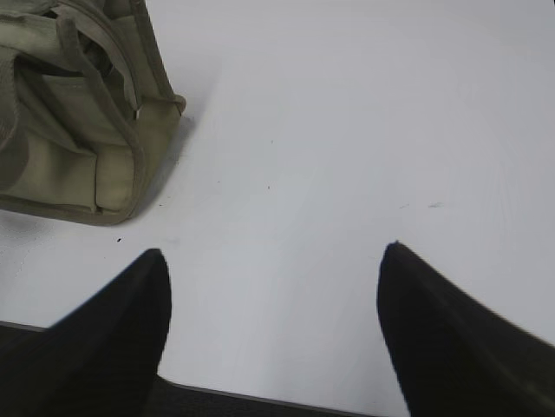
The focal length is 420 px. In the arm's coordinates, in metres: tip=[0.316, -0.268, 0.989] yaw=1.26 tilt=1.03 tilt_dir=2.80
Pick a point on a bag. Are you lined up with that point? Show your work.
Bag: at (78, 112)
Going straight down, the gripper lands at: (255, 407)
Error right in the picture ≈ -0.135 m
Error up in the picture ≈ 0.185 m
Picture right, in the arm's axes = (cos(yaw), sin(yaw)) = (cos(1.26), sin(1.26)) = (0.306, 0.952)
Picture up, in the arm's axes = (-sin(yaw), cos(yaw)) = (-0.952, 0.306)
Move = error right * picture right + error up * picture up = -0.135 * (0.306, 0.952) + 0.185 * (-0.952, 0.306) = (-0.217, -0.072) m
Goal = tip + move = (0.316, -0.268) + (-0.217, -0.072) = (0.099, -0.340) m
Length of the move = sqrt((-0.217)^2 + (-0.072)^2) = 0.229 m
Lined up (within 0.02 m)? 0.229 >= 0.02, so no
